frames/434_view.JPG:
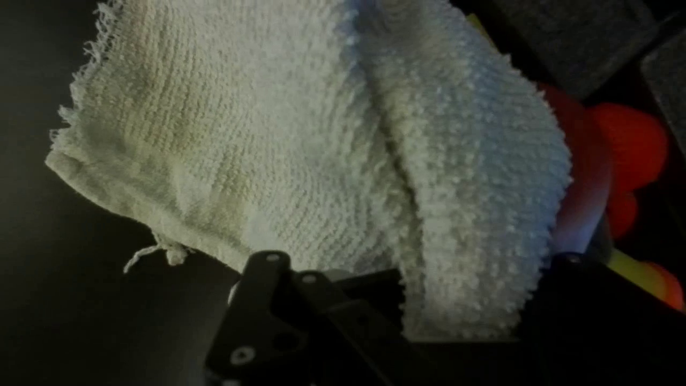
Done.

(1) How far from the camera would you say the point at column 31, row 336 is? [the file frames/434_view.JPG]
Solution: 232 millimeters.
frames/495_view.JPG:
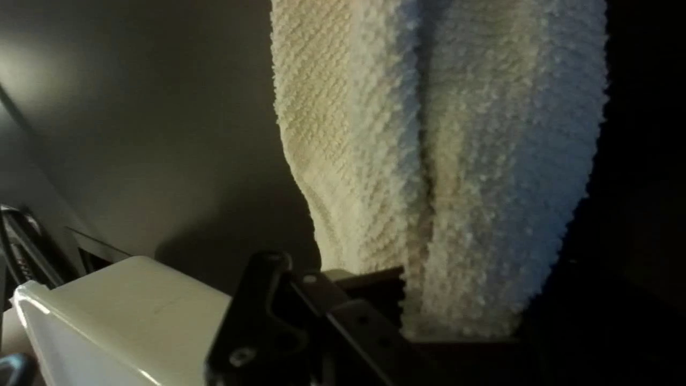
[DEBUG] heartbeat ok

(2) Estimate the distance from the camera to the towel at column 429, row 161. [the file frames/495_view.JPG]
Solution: 111 millimeters.
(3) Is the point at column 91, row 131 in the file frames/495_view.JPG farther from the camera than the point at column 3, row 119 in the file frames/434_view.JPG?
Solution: Yes.
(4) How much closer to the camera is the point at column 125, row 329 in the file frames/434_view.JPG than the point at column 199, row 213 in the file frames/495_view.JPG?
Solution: 67 millimeters.
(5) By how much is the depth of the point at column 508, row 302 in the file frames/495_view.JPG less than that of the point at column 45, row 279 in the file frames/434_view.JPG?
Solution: 116 millimeters.
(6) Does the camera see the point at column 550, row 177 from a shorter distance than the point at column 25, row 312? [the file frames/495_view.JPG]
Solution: Yes.
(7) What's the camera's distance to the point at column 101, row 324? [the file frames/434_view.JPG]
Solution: 231 millimeters.
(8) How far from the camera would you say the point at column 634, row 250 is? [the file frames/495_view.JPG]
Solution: 152 millimeters.
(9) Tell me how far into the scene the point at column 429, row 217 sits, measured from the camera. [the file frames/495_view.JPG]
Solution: 115 millimeters.
